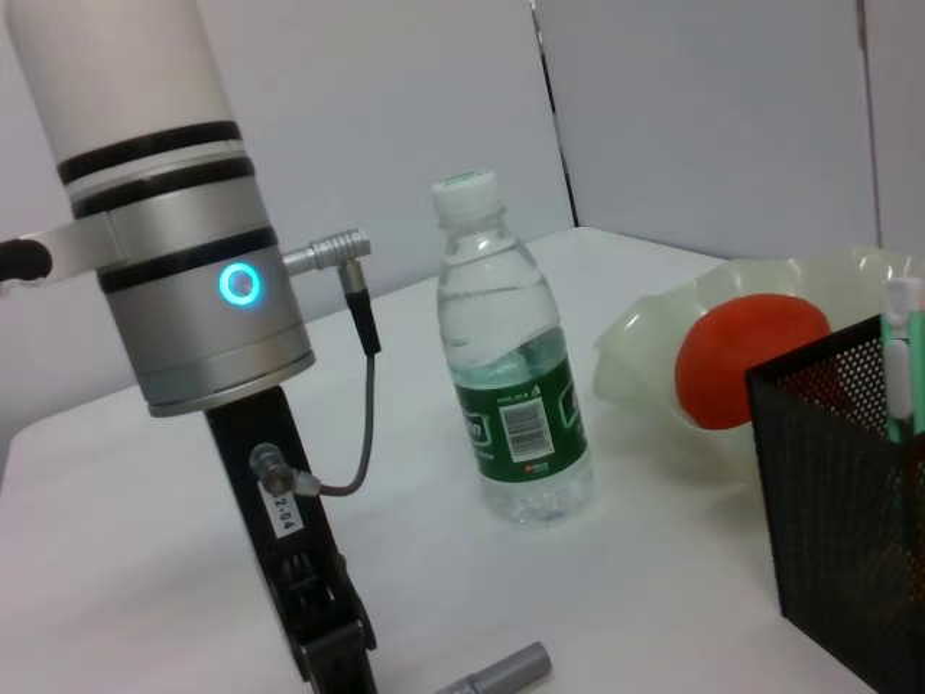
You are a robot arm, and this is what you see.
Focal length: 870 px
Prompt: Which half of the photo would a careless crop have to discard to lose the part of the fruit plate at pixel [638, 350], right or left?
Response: right

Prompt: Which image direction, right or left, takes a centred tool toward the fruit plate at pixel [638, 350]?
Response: right

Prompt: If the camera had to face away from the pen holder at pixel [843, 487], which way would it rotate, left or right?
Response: left

